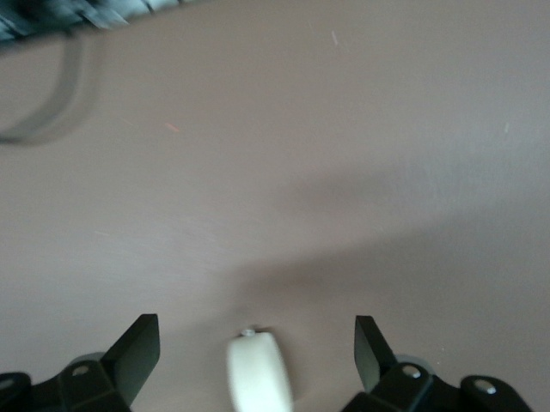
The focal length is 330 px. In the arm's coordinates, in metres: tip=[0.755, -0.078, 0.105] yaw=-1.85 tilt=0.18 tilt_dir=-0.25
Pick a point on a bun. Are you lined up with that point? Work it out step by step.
Bun: at (255, 378)
Where the gripper would land: (266, 297)
Error right in the picture ≈ -0.007 m
Error up in the picture ≈ -0.051 m
Picture right, in the arm's axes = (cos(yaw), sin(yaw)) = (cos(-1.85), sin(-1.85)) = (-0.276, -0.961)
Picture up, in the arm's axes = (-sin(yaw), cos(yaw)) = (0.961, -0.276)
Move = error right · picture right + error up · picture up = -0.007 · (-0.276, -0.961) + (-0.051) · (0.961, -0.276) = (-0.047, 0.021) m
New position = tip + move = (0.755, -0.078) + (-0.047, 0.021) = (0.708, -0.057) m
Distance to move = √((-0.047)² + 0.021²) = 0.051 m
Lined up (within 0.02 m)? 0.051 ≥ 0.02, so no
